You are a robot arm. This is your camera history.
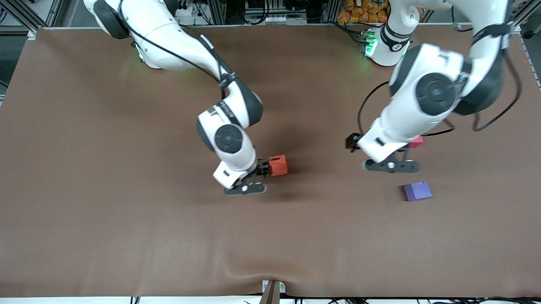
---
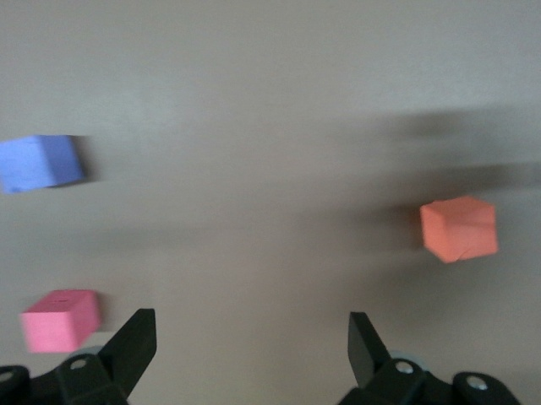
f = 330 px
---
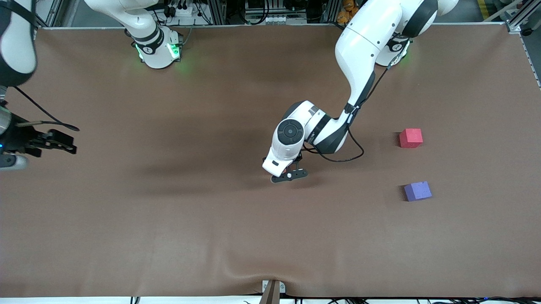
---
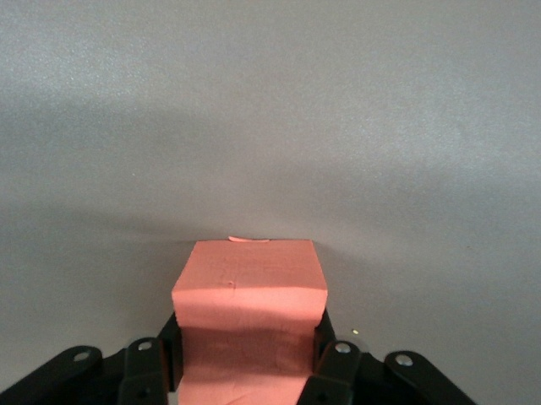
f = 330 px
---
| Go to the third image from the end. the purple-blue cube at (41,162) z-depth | 14.7 inches |
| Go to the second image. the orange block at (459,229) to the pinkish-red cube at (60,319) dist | 20.1 inches |
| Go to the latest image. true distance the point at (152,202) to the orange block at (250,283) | 2.9 inches |
